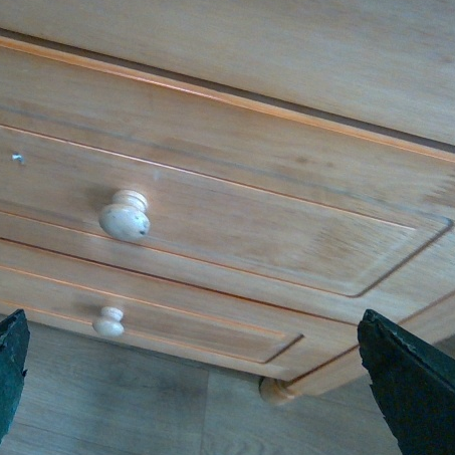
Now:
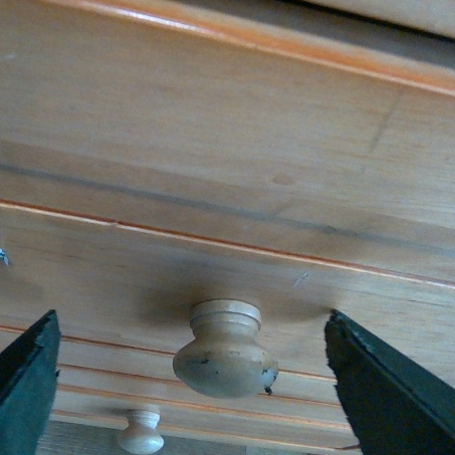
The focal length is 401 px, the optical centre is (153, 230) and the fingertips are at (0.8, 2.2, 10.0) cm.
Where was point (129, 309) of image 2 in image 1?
[83, 197]
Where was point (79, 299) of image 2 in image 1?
[58, 190]
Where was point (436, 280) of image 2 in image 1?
[214, 176]
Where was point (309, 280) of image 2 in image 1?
[160, 176]
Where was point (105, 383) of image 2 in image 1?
[83, 274]
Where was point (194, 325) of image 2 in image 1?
[112, 202]
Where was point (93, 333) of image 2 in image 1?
[68, 220]
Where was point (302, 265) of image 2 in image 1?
[153, 166]
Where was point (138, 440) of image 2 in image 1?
[104, 322]
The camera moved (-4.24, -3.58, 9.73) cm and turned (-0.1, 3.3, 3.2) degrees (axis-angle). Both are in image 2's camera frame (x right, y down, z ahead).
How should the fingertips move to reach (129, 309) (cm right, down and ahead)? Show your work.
Match in image 1: (83, 197)
Lens distortion: small
Corrected for the turn = (83, 197) rotated by (0.1, -3.3, -3.2) degrees = (57, 201)
Disparity in y = 201 - 309 = -108 px
Pixels from centre = 201 - 230 = -29 px
Depth = (focal length * move down - pixels from centre * move ahead) / disparity = (401 * (-3.58) - (-29) * 9.73) / (-108) = (-1435.58 - (-282.17)) / (-108) = -1153.41 / (-108) = 10.7 cm
Right of the camera = (x - centre x) * depth / focal length = (129 - 153) * 10.7 / 401 = -0.6 cm
Down from the camera = (y - centre y) * depth / focal length = (309 - 230) * 10.7 / 401 = 2.1 cm
From the fingertips = (right, down, depth) - fingertips = (-0.6, 2.1, 10.7) - (0.8, 2.2, 10.0) = (-1.4, -0.1, 0.7) cm
If I closed now, would that point be between the fingertips? maybe
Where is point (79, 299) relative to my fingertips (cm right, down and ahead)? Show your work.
Match in image 1: (58, 190)
Lens distortion: small
Corrected for the turn = (58, 190) rotated by (0.1, -3.3, -3.2) degrees = (31, 195)
Disparity in y = 195 - 299 = -104 px
Pixels from centre = 195 - 230 = -35 px
Depth = (focal length * move down - pixels from centre * move ahead) / disparity = (401 * (-3.58) - (-35) * 9.73) / (-104) = (-1435.58 - (-340.55)) / (-104) = -1095.03 / (-104) = 10.5 cm
Right of the camera = (x - centre x) * depth / focal length = (79 - 153) * 10.5 / 401 = -1.9 cm
Down from the camera = (y - centre y) * depth / focal length = (299 - 230) * 10.5 / 401 = 1.8 cm
From the fingertips = (right, down, depth) - fingertips = (-1.9, 1.8, 10.5) - (0.8, 2.2, 10.0) = (-2.7, -0.4, 0.5) cm
If I closed now, would that point be between the fingertips? maybe
